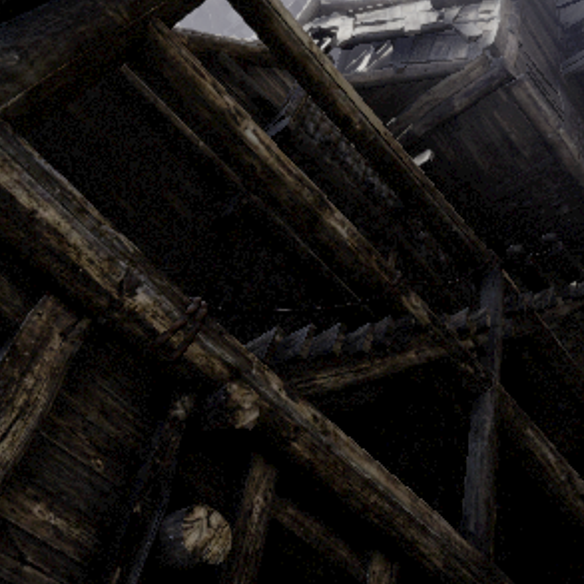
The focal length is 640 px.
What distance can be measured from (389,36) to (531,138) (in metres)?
4.14

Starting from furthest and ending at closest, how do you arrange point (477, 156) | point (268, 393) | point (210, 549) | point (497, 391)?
point (477, 156) > point (497, 391) > point (268, 393) > point (210, 549)

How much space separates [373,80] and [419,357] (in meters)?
11.4

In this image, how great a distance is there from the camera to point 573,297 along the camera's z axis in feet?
35.0

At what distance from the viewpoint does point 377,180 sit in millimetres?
12696

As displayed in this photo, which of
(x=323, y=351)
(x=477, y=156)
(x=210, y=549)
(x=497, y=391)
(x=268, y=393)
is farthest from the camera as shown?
(x=477, y=156)

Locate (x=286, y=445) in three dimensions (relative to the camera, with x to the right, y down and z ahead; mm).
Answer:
(-35, 1055, 4227)

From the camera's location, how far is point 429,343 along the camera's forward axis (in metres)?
6.35

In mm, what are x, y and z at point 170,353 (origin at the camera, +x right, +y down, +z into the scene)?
(-742, 399, 3935)

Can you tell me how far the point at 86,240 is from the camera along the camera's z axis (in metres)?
3.75

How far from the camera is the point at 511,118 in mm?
15457

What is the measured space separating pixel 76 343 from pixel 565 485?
19.7 feet

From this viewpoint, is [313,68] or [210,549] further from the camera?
[313,68]

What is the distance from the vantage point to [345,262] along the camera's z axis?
607cm

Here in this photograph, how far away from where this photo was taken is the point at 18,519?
2930 mm

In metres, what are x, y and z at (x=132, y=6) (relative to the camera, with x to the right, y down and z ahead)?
(-1.17, -2.06, 5.10)

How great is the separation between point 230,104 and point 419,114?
11480 millimetres

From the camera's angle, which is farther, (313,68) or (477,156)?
(477,156)

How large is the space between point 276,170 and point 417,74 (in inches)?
437

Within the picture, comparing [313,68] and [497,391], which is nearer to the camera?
[497,391]

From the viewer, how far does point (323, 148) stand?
38.4 feet

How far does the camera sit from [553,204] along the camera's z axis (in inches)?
636

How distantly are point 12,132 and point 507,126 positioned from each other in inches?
546
